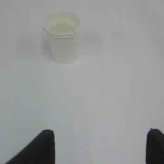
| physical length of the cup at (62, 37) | 0.101 m |
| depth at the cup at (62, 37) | 0.413 m |
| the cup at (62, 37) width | 0.058 m |
